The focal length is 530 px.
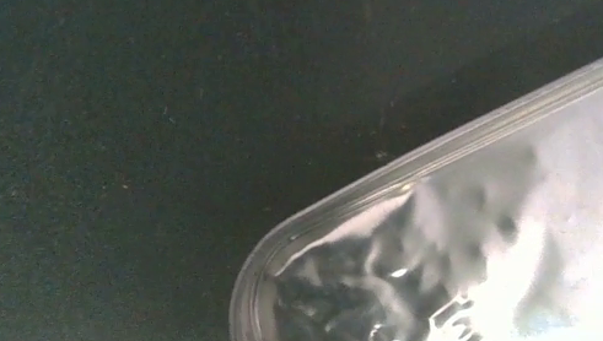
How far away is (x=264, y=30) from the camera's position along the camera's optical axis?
9.8cm

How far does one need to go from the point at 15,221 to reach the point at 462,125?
0.284 ft

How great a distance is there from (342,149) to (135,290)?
4.8 centimetres

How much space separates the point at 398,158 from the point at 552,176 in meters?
0.034

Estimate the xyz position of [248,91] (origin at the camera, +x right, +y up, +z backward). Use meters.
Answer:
(-0.010, 0.015, -0.099)

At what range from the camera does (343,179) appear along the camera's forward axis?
10.3 cm

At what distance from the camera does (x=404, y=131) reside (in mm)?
103

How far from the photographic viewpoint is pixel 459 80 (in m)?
0.103

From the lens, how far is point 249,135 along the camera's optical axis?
0.100 m

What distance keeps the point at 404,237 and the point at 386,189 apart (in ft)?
0.033

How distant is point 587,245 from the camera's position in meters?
0.112

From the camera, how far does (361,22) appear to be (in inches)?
3.93

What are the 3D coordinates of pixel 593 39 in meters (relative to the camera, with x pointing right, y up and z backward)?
(0.057, 0.026, -0.105)

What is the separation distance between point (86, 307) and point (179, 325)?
1.8 centimetres

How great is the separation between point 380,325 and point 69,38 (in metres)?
0.079

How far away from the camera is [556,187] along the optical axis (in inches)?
4.29

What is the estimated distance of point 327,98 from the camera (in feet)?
0.331

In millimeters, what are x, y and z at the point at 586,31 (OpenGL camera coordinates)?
(55, 27, -104)
